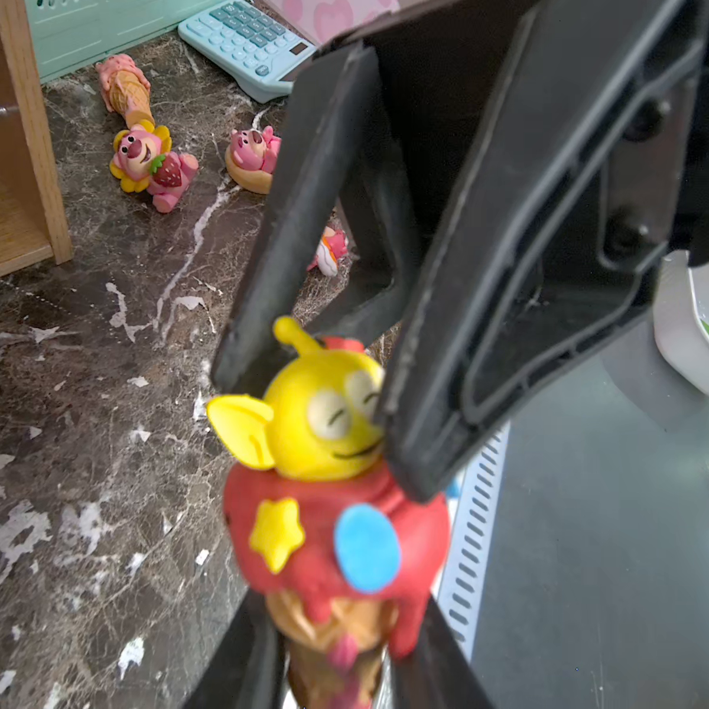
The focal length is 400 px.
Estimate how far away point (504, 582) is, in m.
0.339
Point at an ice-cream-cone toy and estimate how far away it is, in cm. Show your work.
Location: (123, 82)
Opposite edges: (117, 55), (135, 125)
Span in pixels = √((135 - 117)² + (125 - 55)²) = 72 px
True span ≈ 6.0 cm
Distance from the camera = focal length × true span / span in pixels = 400 × 6.0 / 72 = 33.3 cm
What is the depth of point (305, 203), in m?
0.084
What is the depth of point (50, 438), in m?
0.243
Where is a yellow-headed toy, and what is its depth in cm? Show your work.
Location: (304, 432)
Opposite edges: (275, 468), (332, 348)
Span in pixels = √((332 - 275)² + (468 - 348)²) = 133 px
True span ≈ 2.1 cm
Distance from the camera = focal length × true span / span in pixels = 400 × 2.1 / 133 = 6.3 cm
